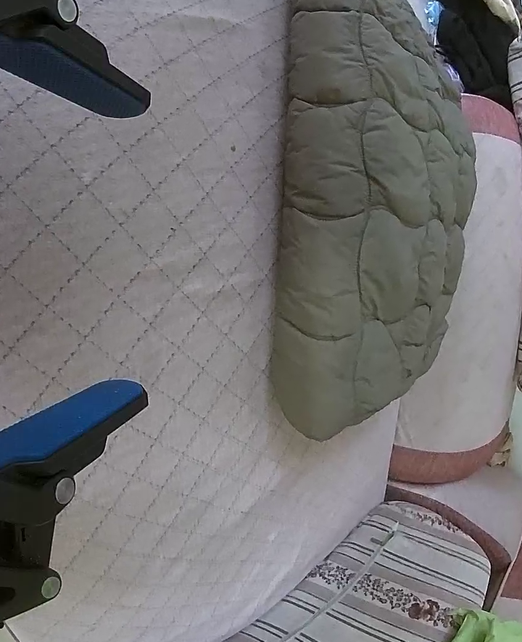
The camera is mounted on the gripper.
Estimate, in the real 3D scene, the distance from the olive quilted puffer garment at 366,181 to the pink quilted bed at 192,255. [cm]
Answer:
Roughly 15.3cm
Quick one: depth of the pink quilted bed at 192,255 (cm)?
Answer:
Roughly 27.9cm
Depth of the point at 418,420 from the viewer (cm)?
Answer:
Roughly 70.6cm
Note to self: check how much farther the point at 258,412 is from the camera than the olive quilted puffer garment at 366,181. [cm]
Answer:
Roughly 8.3cm
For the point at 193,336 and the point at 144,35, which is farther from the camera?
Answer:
The point at 193,336
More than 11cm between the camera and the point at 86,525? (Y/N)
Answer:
Y
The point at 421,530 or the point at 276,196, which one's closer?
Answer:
The point at 276,196
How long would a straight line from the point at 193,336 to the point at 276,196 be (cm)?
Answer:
Roughly 14.9cm
